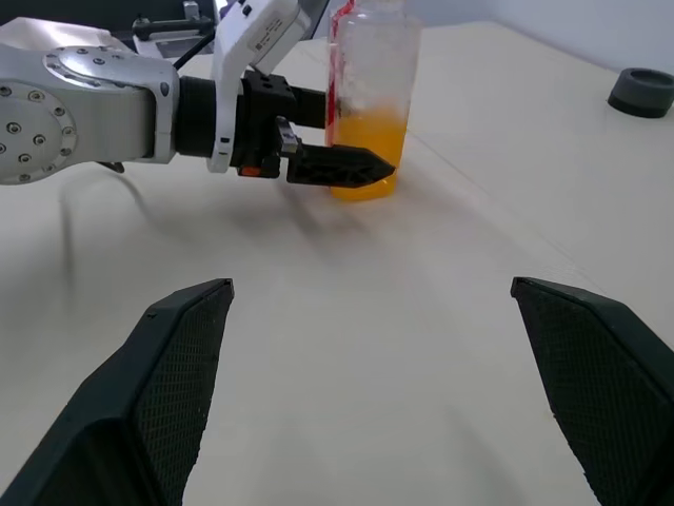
depth to the point at (141,221):
0.30 metres
the point at (176,99) camera range:
0.24 metres
distance between the point at (568,411) and the point at (141,221):
0.29 metres
camera proximity the point at (568,411) vs the point at (340,192):
The point at (568,411)
camera-nearest of the point at (162,195) and the point at (394,32):
The point at (394,32)
camera range to the point at (71,150):
0.22 metres
point-to-point distance the point at (176,99)–the point at (340,192):
0.14 metres
